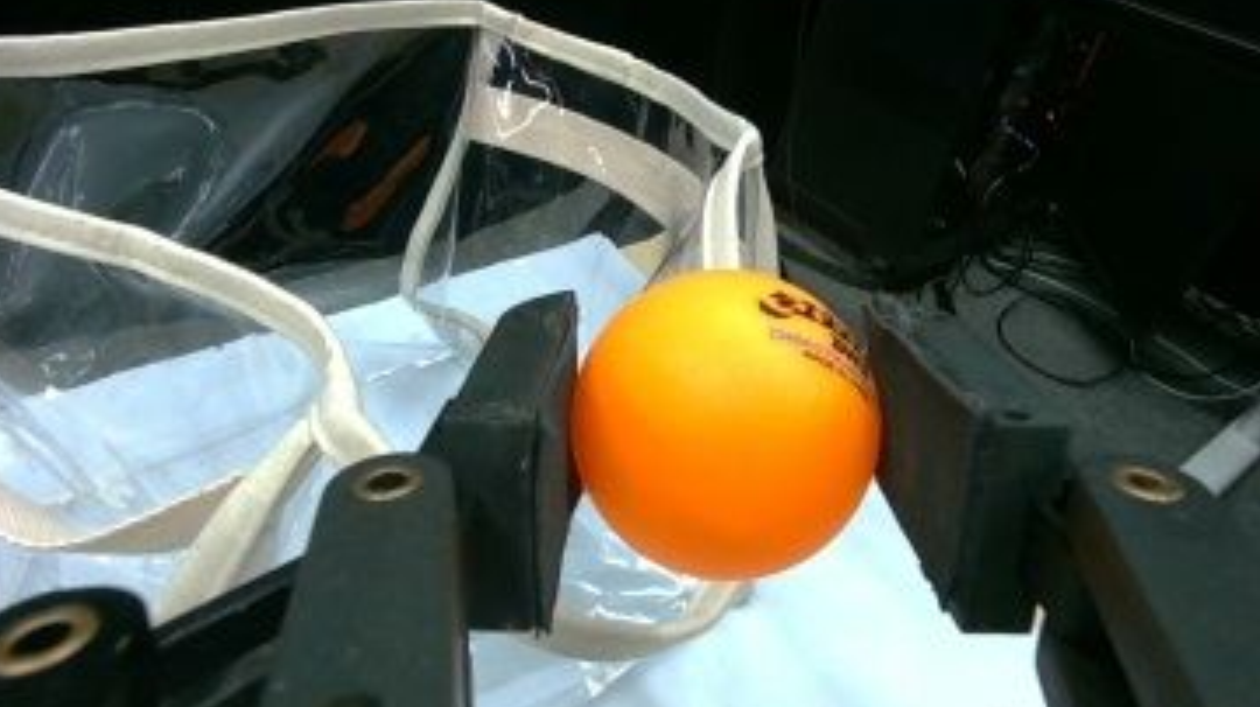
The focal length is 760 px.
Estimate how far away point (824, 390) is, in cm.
8.6
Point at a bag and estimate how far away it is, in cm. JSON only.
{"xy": [250, 204], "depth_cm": 30.1}
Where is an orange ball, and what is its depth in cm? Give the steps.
Position in the image: (726, 425)
Endpoints: (726, 271), (726, 579)
Size in pixels = 579 - 271 = 308 px
Actual size ≈ 3.7 cm
Depth = focal length × actual size / size in pixels = 760 × 3.7 / 308 = 9.1 cm
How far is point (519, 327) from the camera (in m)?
0.094
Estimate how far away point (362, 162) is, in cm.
32.9
